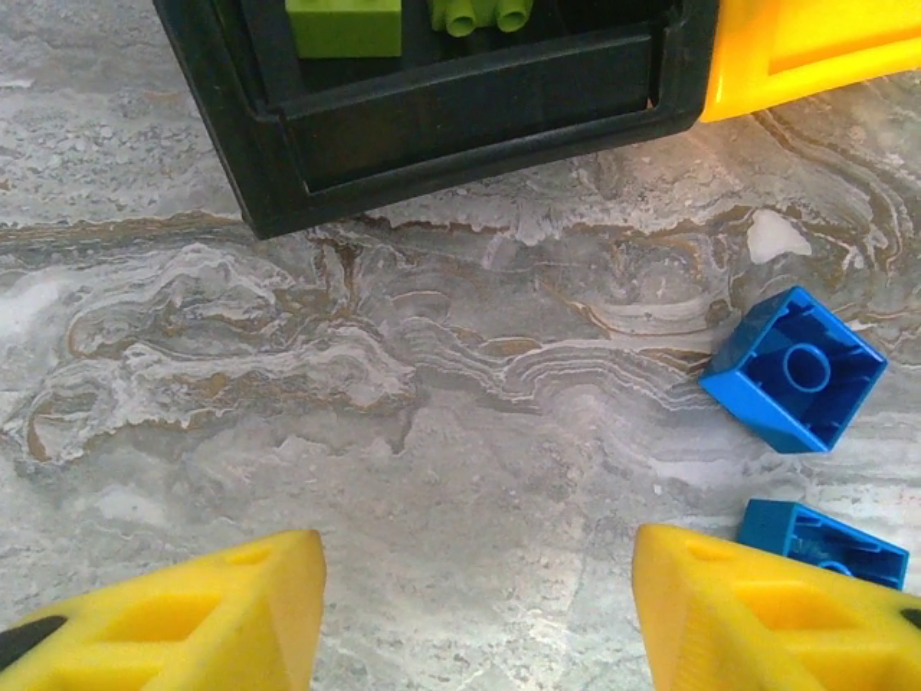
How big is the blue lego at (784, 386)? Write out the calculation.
Real size ≈ 3.7 cm
Edge pixels: (750, 427), (840, 320)
Size in the image = √((840 − 750)² + (427 − 320)²) = 140 px
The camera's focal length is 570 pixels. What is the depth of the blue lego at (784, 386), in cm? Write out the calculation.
Distance from the camera = focal length × real size ÷ size in the image = 570 × 3.7 ÷ 140 = 15.1 cm
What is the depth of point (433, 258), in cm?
16.5
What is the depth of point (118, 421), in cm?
14.6
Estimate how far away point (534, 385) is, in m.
0.160
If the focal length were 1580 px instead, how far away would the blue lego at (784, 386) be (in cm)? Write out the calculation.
Distance from the camera = focal length × real size ÷ size in the image = 1580 × 3.7 ÷ 140 = 41.8 cm
